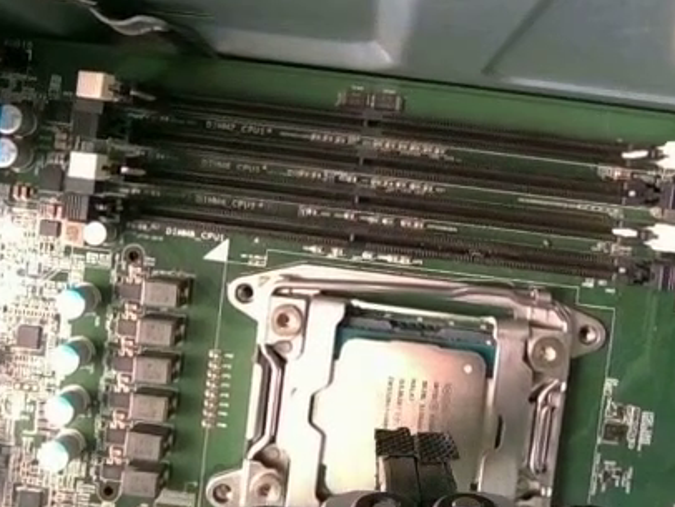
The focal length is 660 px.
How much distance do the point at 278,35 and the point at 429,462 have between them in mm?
111

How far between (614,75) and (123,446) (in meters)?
0.161

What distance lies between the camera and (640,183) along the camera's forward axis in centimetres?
16.6

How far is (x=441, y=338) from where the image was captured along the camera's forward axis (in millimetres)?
177

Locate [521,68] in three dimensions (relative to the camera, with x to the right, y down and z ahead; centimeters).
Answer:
(4.4, -4.4, 15.3)

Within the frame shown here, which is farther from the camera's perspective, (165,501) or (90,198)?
(165,501)

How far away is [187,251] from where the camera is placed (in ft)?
0.601

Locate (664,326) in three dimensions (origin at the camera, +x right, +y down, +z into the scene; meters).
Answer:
(0.090, 0.020, 0.177)

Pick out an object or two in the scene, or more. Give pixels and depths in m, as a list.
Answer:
- cpu cover (281, 373): 0.179 m

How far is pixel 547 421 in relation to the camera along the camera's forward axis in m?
0.175

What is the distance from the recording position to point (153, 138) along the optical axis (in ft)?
0.585

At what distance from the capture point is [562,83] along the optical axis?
0.536 feet

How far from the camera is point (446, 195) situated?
175 millimetres

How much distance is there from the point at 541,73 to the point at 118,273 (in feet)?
0.407

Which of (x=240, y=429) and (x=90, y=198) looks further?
(x=240, y=429)

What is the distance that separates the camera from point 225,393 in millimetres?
186

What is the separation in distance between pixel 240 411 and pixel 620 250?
0.367 ft
